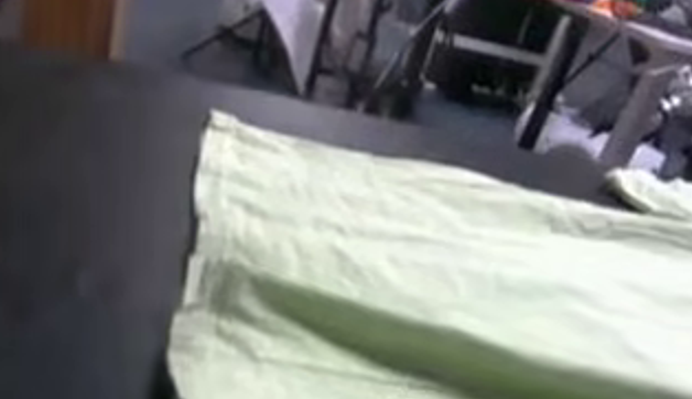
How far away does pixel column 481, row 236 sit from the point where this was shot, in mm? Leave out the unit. 442
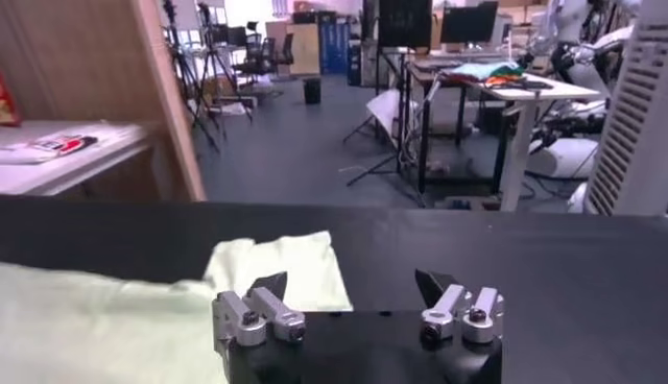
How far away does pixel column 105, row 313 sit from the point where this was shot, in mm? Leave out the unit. 369
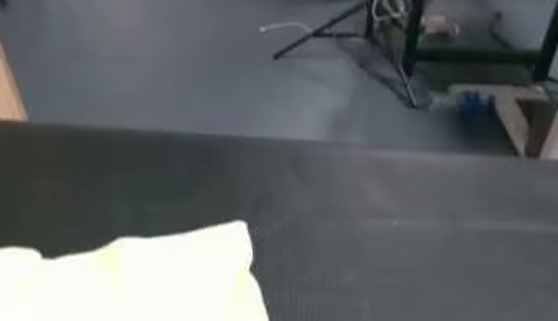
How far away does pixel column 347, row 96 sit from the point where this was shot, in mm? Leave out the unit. 1999
